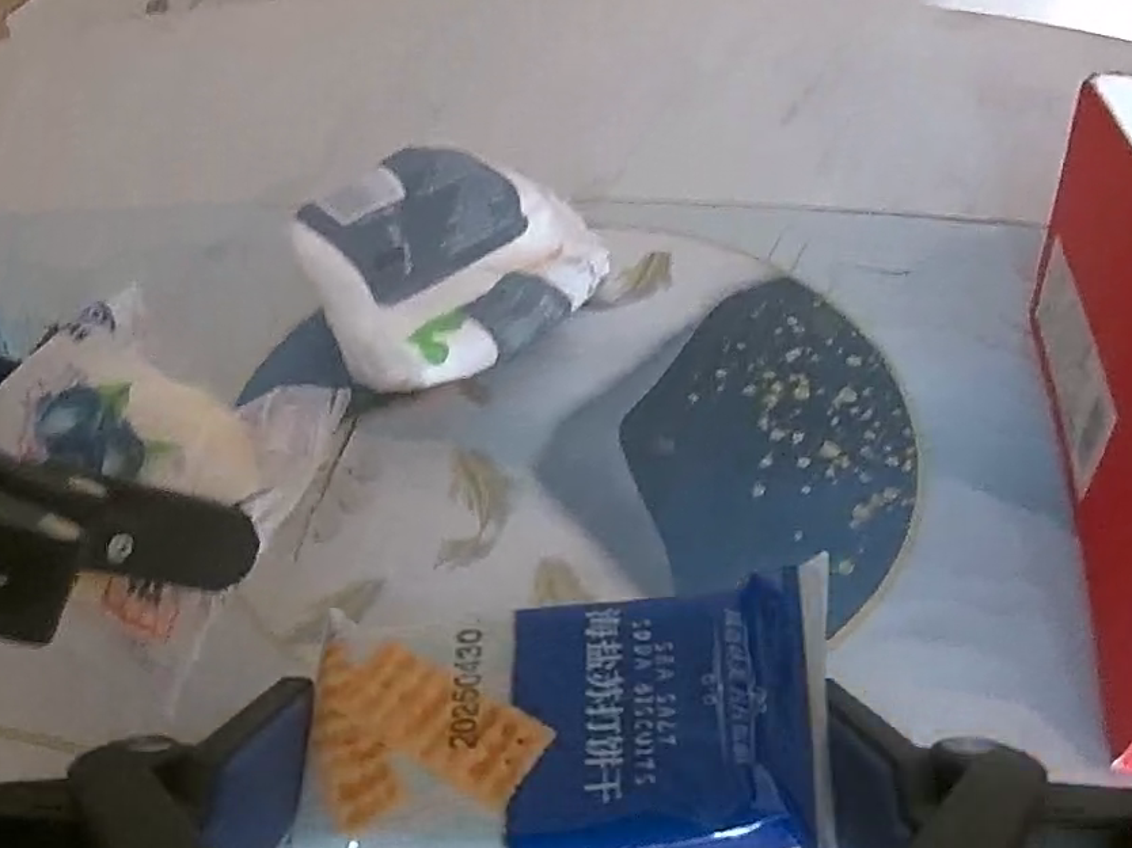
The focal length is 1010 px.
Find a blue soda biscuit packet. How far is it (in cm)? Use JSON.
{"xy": [641, 730], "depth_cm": 12.3}
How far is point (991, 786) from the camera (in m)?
0.083
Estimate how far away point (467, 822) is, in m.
0.117
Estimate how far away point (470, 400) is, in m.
0.361
